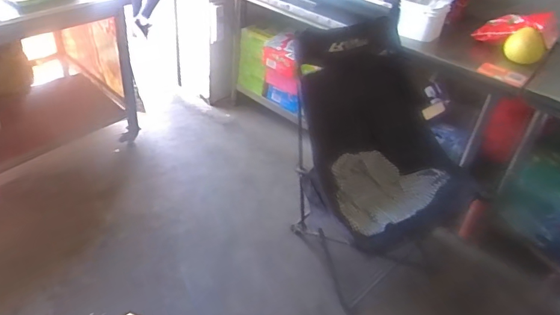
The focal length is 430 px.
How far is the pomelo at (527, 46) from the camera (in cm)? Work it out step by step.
Endpoints: (501, 47), (547, 47)
True size: about 17.3 cm
Size in pixels = 547 - 501 = 46 px
Depth = focal length * true size / size in pixels = 430 * 17.3 / 46 = 161.7 cm
